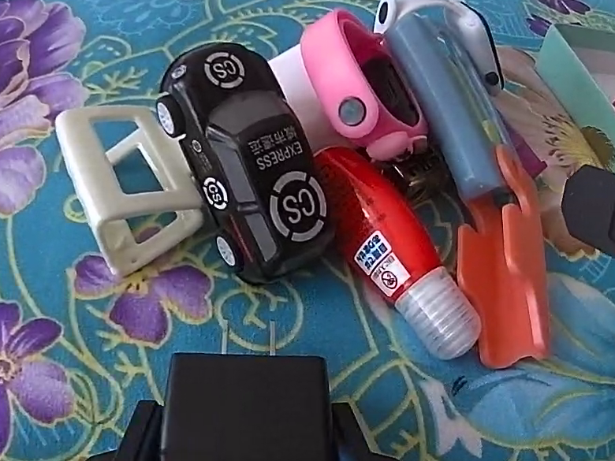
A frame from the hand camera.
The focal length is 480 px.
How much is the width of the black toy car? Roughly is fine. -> I'd say 34 mm.
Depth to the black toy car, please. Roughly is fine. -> That's 125 mm.
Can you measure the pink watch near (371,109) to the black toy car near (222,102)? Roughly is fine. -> About 41 mm apart.
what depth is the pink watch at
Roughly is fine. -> About 124 mm.
